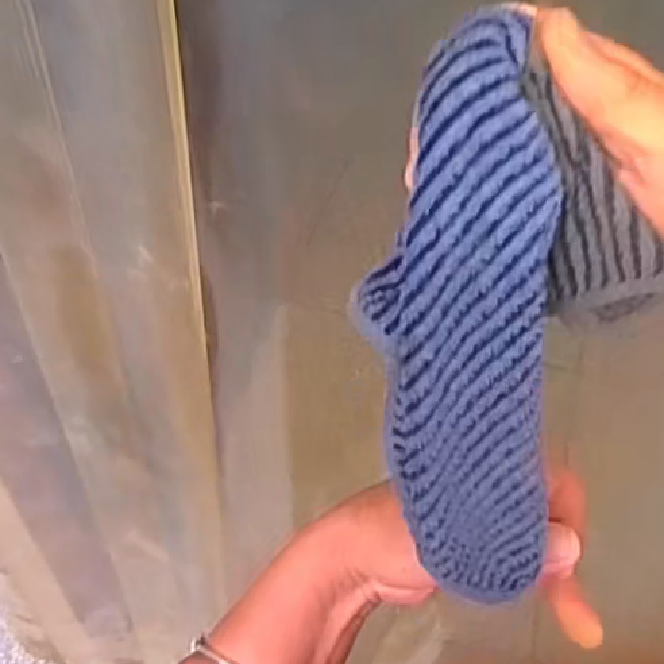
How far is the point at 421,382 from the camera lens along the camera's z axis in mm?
293

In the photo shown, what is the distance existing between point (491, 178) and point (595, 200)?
3.8cm

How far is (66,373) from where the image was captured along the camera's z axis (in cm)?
74.3

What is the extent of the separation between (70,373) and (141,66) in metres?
0.337

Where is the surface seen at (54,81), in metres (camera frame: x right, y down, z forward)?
(-0.166, -0.150, 0.519)

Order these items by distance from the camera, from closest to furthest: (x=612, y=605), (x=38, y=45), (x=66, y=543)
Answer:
(x=38, y=45) < (x=612, y=605) < (x=66, y=543)

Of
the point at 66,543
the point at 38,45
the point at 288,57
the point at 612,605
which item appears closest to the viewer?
the point at 288,57

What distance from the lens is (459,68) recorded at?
25.4 centimetres

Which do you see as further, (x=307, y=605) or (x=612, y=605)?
(x=612, y=605)

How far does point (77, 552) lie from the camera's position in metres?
1.037

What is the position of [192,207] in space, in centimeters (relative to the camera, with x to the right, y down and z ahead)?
(-8.1, -7.2, 50.2)

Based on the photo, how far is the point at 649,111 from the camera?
0.261 meters

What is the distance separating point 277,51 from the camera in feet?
1.456

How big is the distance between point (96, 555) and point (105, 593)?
11.0cm

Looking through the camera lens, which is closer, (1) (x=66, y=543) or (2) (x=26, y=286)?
(2) (x=26, y=286)

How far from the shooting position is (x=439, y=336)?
0.940ft

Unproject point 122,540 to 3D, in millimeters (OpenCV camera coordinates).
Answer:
(-247, 245, 1010)

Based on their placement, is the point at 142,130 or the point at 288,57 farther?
the point at 142,130

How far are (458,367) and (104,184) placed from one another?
354 mm

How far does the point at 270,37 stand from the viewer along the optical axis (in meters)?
0.436

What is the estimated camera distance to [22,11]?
19.16 inches

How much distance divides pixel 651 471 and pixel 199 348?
41.2 centimetres

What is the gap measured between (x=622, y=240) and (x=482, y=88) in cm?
6.9
